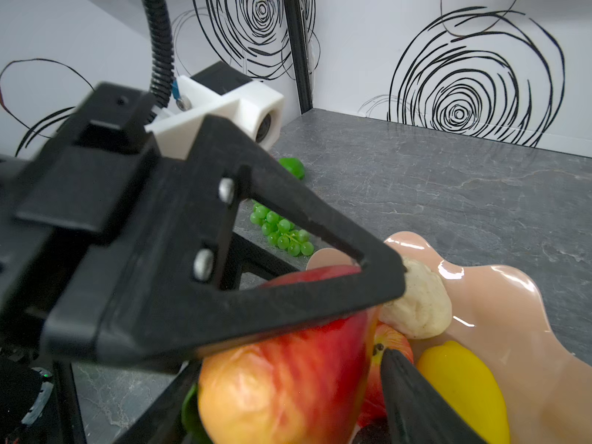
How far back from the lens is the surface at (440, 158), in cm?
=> Close to 46.1 centimeters.
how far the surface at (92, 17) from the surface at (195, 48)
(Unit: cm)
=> I get 17.8 centimeters.
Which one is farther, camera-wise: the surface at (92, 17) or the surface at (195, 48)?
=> Probably the surface at (195, 48).
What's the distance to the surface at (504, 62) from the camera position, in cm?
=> Close to 44.5 centimeters.
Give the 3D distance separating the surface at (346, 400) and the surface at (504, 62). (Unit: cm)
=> Somewhere around 61.1 centimeters.
